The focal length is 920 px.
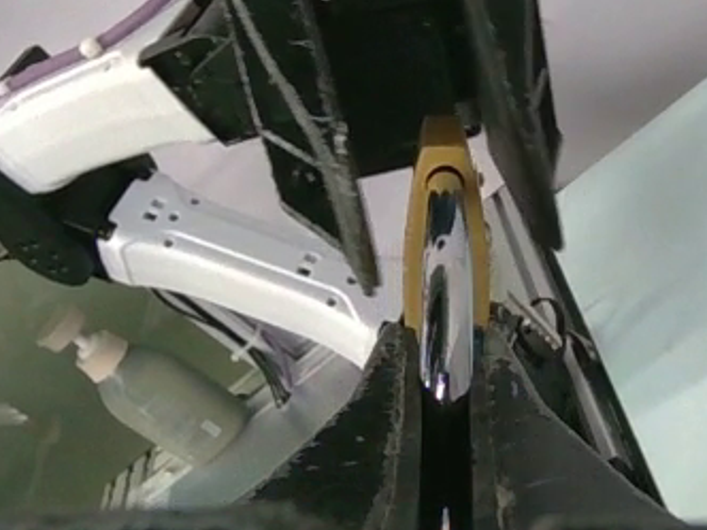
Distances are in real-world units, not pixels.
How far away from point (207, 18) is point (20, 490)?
0.888m

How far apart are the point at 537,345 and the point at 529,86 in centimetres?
45.4

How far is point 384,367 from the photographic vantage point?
11.9cm

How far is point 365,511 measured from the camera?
2.96 inches

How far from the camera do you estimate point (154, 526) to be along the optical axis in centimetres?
3.6

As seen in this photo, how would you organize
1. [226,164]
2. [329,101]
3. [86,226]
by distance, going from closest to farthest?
[329,101] < [86,226] < [226,164]

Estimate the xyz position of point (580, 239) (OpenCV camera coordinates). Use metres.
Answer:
(0.189, -0.021, 0.746)

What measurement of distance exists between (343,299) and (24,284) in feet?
1.651

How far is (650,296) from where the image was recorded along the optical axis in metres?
0.642

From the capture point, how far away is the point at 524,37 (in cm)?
23.4

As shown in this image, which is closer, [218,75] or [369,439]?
[369,439]

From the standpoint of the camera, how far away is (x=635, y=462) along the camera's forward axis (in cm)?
56.1

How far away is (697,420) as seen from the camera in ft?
1.785

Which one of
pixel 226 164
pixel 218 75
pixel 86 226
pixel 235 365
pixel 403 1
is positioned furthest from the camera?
pixel 235 365

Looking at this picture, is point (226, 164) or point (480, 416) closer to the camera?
point (480, 416)

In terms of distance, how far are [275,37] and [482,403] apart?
0.525ft

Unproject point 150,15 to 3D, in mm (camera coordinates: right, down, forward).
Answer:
(-98, -122, 455)

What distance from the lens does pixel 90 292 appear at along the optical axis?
92.2 cm

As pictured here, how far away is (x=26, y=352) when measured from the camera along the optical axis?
3.324 ft

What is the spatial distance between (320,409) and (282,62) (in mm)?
659

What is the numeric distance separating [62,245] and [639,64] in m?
0.533

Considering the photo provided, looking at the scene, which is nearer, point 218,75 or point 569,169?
point 218,75

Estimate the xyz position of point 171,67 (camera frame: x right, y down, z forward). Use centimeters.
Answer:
(-8.1, -8.9, 42.0)
